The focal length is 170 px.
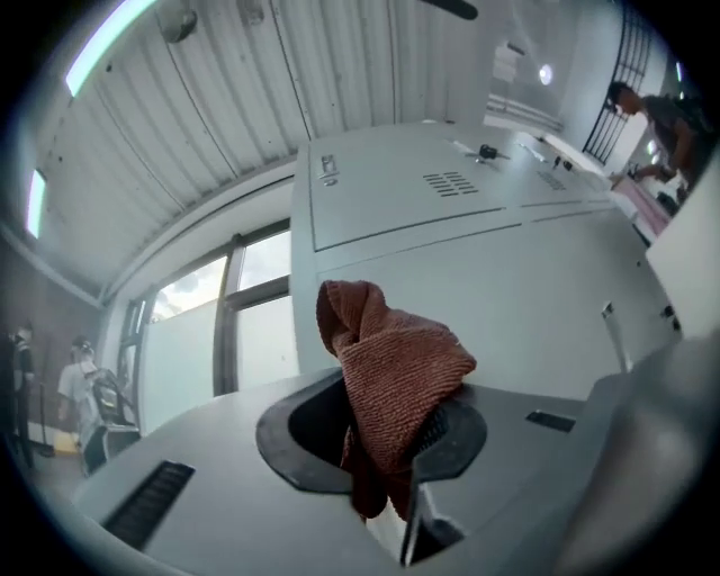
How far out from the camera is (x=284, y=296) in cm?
100.3

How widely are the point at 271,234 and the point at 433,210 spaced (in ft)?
4.861

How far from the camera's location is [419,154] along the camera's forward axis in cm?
26.2

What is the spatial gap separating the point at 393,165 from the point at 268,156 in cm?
149.8

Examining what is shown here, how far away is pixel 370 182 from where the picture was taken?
0.737ft

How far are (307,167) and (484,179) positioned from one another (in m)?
0.319

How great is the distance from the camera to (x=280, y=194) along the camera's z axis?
1.147 m

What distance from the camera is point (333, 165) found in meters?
0.271

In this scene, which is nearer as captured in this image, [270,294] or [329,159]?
[329,159]

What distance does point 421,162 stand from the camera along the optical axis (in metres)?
0.245

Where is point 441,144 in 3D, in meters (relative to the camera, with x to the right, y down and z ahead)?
(0.172, -0.309, 0.286)

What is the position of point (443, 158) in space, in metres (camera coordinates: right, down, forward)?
(0.150, -0.236, 0.251)

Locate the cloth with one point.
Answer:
[388,384]

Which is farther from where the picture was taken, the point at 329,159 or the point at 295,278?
the point at 329,159

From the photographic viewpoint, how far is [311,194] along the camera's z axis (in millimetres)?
232

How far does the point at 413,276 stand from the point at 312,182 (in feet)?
0.757

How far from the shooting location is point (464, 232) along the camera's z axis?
0.162 m

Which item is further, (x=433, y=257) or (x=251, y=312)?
(x=251, y=312)

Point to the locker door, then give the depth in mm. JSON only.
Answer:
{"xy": [473, 271], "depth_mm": 140}
